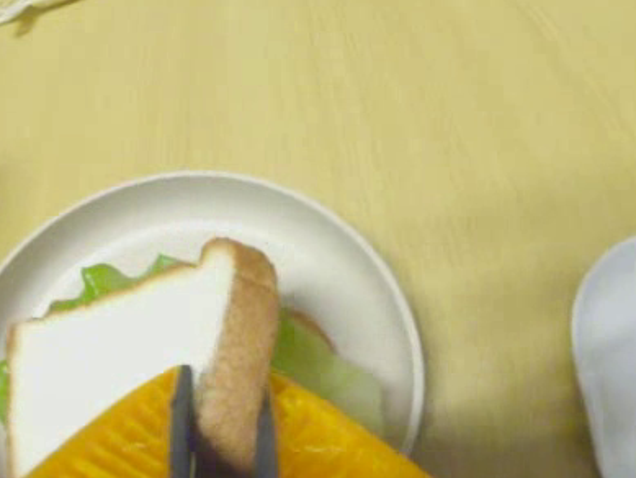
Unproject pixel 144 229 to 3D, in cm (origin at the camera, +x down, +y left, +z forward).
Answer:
(-0.4, 8.8, 26.4)

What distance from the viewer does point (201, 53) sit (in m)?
0.354

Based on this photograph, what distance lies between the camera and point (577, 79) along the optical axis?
291mm

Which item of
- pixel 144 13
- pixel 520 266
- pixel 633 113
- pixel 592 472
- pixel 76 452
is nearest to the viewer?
pixel 76 452

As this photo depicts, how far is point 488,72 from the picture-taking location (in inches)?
11.98

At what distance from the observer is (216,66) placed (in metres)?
0.343

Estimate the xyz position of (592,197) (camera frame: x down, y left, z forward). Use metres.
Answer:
(-0.019, -0.142, 0.250)

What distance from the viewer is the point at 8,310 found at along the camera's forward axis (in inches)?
9.42

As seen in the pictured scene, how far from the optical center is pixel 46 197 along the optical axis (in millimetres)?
301

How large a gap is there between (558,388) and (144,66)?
0.350 metres

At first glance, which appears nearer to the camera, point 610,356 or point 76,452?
point 76,452

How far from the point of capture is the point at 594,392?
0.653ft

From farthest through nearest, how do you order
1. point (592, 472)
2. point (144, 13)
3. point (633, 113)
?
point (144, 13)
point (633, 113)
point (592, 472)

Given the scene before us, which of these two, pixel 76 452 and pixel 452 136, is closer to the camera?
pixel 76 452

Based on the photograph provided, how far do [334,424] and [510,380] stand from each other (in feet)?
0.411

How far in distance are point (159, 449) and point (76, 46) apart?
40.5cm

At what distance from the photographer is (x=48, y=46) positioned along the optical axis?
0.396m

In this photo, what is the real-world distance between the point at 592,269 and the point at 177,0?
39.0cm

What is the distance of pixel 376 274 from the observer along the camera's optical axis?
221 millimetres

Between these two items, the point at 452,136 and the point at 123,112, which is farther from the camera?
the point at 123,112

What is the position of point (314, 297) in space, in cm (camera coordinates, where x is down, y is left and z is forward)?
(3.0, 0.1, 23.8)

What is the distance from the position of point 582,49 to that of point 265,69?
0.215 meters

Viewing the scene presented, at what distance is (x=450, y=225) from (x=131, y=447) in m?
0.194
